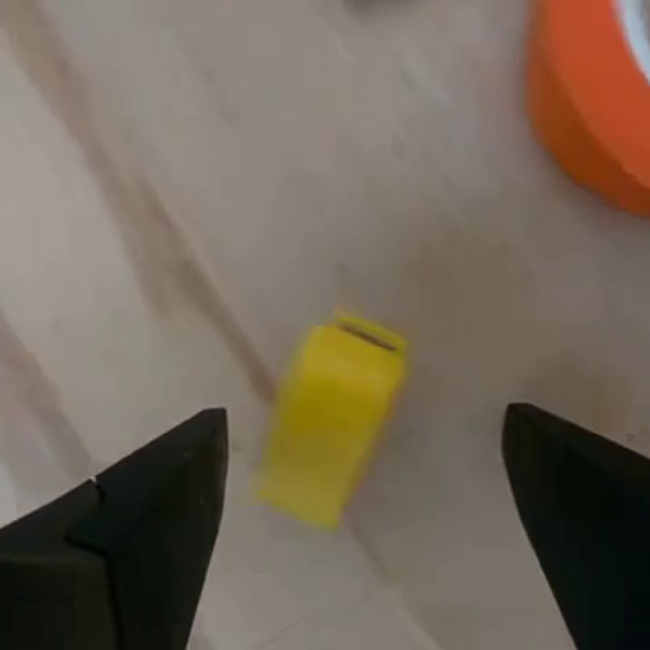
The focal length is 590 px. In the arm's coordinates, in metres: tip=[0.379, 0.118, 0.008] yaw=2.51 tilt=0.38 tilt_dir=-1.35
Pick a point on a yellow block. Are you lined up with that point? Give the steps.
Yellow block: at (347, 371)
Where the gripper would land: (365, 429)
Error right in the image ≈ -0.001 m
Error up in the image ≈ 0.013 m
Image right, in the arm's axes = (cos(yaw), sin(yaw)) = (cos(2.51), sin(2.51)) = (-0.807, 0.590)
Image up, in the arm's axes = (-sin(yaw), cos(yaw)) = (-0.590, -0.807)
Move = error right · image right + error up · image up = -0.001 · (-0.807, 0.590) + 0.013 · (-0.590, -0.807) = (-0.007, -0.011) m
Target = tip + move = (0.379, 0.118) + (-0.007, -0.011) = (0.372, 0.107) m
Length of the move = √((-0.007)² + (-0.011)²) = 0.013 m
Lined up (within 0.02 m)? 0.013 < 0.02, so yes
